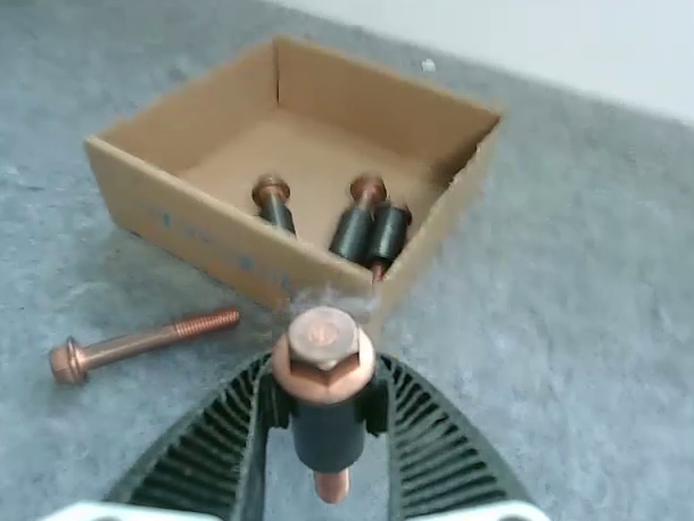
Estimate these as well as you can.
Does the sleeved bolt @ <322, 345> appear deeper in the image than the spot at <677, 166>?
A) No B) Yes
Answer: A
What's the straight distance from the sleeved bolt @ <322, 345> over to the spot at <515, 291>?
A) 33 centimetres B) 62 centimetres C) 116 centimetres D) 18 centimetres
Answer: D
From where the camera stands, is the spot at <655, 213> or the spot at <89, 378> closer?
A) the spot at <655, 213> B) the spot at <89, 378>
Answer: B
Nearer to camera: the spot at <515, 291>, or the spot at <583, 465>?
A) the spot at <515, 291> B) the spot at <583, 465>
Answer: B
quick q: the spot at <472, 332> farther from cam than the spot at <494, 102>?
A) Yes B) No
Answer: B
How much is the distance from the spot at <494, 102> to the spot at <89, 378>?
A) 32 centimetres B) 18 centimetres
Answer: A
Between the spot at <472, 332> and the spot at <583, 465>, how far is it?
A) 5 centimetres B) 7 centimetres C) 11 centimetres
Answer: B
